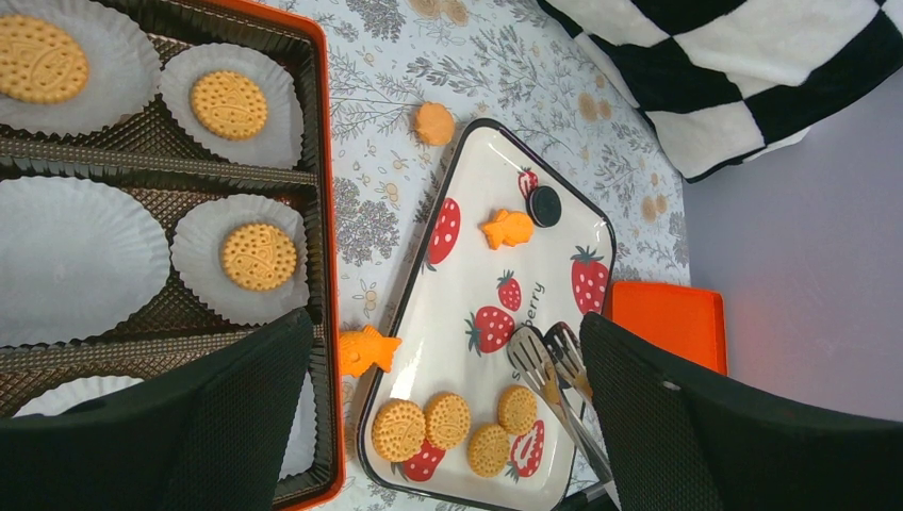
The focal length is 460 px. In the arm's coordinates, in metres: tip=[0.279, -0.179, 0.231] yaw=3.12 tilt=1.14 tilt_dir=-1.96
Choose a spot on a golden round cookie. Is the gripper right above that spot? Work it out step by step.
Golden round cookie: at (227, 96)
Where the gripper would land: (259, 322)
Error right in the picture ≈ -0.033 m
Error up in the picture ≈ 0.153 m
Picture right, in the arm's axes = (cos(yaw), sin(yaw)) = (cos(3.12), sin(3.12)) = (-1.000, 0.022)
Picture up, in the arm's axes = (-sin(yaw), cos(yaw)) = (-0.022, -1.000)
Move = error right × picture right + error up × picture up = -0.033 × (-1.000, 0.022) + 0.153 × (-0.022, -1.000) = (0.030, -0.154) m
Goal = tip + move = (0.279, -0.179) + (0.030, -0.154) = (0.309, -0.333) m
Length of the move = √(0.030² + (-0.154)²) = 0.157 m
Lined up (within 0.02 m)? 0.157 ≥ 0.02, so no
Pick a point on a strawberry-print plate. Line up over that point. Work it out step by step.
Strawberry-print plate: at (480, 290)
Where the gripper would land: (259, 322)
Error right in the picture ≈ 0.209 m
Error up in the picture ≈ 0.034 m
Picture right, in the arm's axes = (cos(yaw), sin(yaw)) = (cos(3.12), sin(3.12)) = (-1.000, 0.022)
Picture up, in the arm's axes = (-sin(yaw), cos(yaw)) = (-0.022, -1.000)
Move = error right × picture right + error up × picture up = 0.209 × (-1.000, 0.022) + 0.034 × (-0.022, -1.000) = (-0.210, -0.029) m
Goal = tip + move = (0.279, -0.179) + (-0.210, -0.029) = (0.069, -0.208) m
Length of the move = √((-0.210)² + (-0.029)²) = 0.212 m
Lined up already (within 0.02 m)? 0.212 ≥ 0.02, so no
